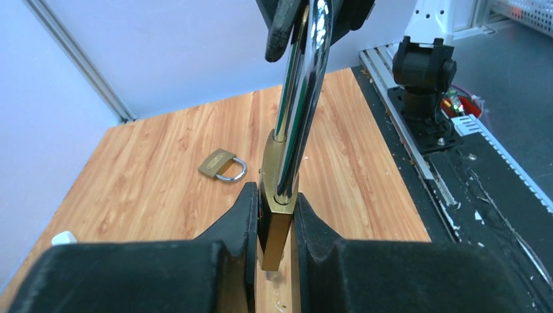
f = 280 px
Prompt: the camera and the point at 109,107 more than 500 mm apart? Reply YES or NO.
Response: YES

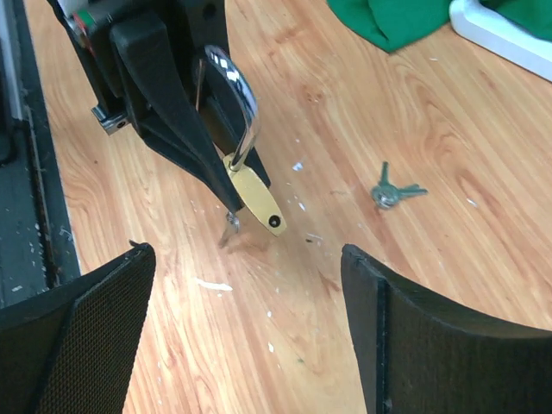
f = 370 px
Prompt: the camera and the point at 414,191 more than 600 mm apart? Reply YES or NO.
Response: NO

